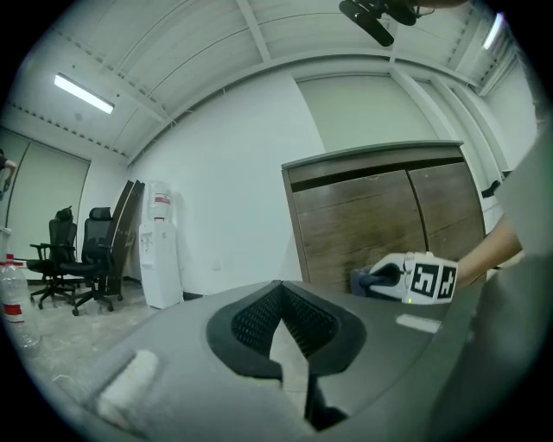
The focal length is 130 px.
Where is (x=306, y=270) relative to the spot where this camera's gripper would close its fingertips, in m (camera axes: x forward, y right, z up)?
(0.214, 0.073, -0.084)

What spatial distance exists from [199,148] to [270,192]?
108.9 cm

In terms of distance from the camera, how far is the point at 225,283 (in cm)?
98.7

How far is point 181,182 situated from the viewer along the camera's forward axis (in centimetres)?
127.7

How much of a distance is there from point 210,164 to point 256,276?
1143mm

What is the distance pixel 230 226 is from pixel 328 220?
0.872 m

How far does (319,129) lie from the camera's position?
107.5cm

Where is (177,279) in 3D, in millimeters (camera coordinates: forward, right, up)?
(1053, -984, -611)

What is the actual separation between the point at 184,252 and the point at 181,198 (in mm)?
591

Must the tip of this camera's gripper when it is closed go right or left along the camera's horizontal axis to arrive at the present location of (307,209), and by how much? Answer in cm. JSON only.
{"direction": "right", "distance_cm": 7.6}

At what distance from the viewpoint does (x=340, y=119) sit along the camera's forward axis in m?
1.018

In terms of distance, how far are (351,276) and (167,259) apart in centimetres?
144.1

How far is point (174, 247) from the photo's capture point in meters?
1.112

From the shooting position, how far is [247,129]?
3.664ft

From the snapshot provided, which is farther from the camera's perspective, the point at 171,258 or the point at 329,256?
the point at 171,258

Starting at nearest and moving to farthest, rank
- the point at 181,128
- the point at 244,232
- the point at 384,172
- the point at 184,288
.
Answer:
the point at 384,172 < the point at 244,232 < the point at 184,288 < the point at 181,128

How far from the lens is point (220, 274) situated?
1.006 meters

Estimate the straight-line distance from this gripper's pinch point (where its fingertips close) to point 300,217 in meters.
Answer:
0.247

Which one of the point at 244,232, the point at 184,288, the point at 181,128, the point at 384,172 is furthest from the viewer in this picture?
the point at 181,128

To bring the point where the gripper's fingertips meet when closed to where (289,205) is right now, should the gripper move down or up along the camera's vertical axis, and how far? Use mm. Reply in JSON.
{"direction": "up", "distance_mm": 89}

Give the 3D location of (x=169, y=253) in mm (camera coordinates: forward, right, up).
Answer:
(1044, -1036, -342)

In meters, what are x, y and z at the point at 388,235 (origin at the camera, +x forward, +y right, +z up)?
(0.276, 0.294, -0.044)

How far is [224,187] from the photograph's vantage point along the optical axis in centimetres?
109.4

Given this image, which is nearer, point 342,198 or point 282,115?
point 342,198

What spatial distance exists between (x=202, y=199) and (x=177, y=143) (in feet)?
3.827

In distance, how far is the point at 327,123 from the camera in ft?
3.455

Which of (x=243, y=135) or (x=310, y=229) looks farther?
(x=243, y=135)
